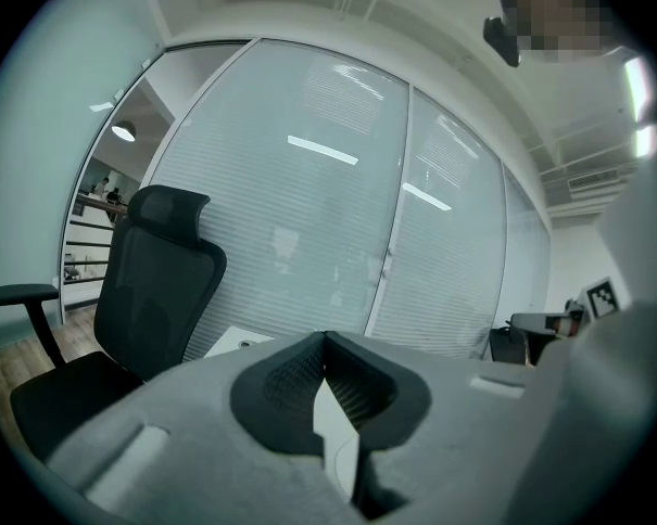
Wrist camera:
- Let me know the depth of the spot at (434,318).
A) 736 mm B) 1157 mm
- A
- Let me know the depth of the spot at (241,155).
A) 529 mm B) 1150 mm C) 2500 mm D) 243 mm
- A
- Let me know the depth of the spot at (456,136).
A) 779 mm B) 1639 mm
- A
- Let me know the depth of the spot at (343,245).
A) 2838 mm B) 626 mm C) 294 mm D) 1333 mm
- B
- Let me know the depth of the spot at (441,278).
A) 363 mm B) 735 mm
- B
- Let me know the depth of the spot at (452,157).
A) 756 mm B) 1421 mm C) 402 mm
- A
